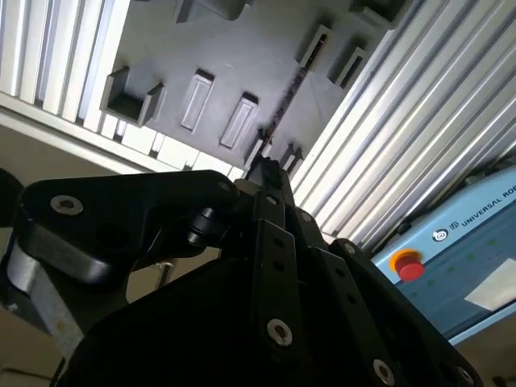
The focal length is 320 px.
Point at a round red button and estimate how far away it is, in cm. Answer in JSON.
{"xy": [409, 268], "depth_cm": 35.5}
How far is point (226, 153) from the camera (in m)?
0.335
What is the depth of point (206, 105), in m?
0.309
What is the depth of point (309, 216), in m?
0.128
